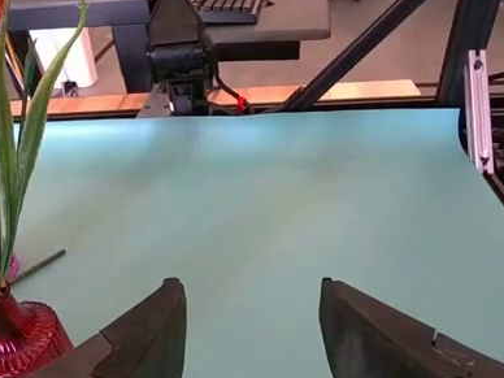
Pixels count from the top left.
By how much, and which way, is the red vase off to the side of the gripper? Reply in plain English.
Roughly 13.0 cm left.

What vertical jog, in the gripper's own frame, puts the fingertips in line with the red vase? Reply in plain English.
Nudge it 9.7 cm down.

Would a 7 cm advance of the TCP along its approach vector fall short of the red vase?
yes

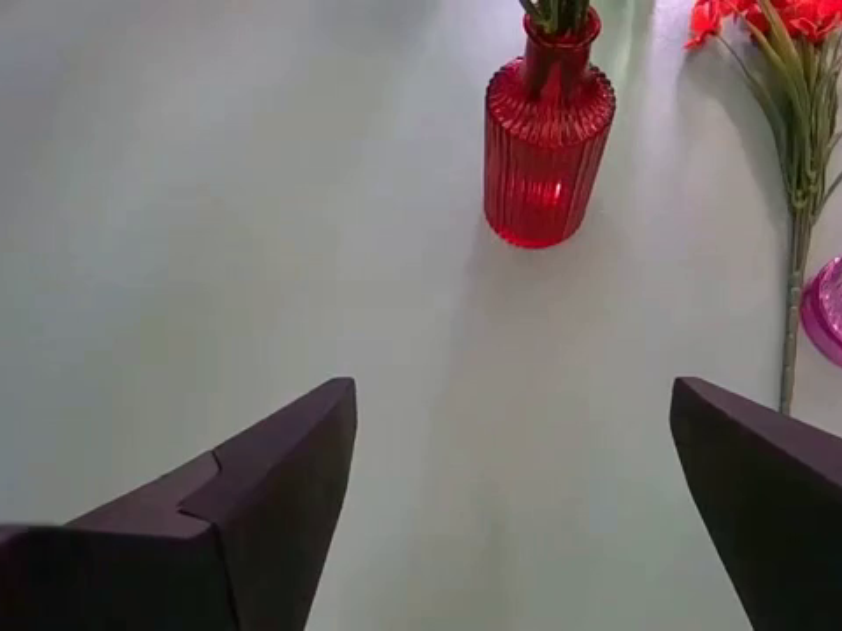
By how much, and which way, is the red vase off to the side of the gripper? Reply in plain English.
Roughly 2.1 cm right.

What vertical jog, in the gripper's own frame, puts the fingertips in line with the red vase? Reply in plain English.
Nudge it 5.7 cm up.

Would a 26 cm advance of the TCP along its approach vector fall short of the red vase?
no

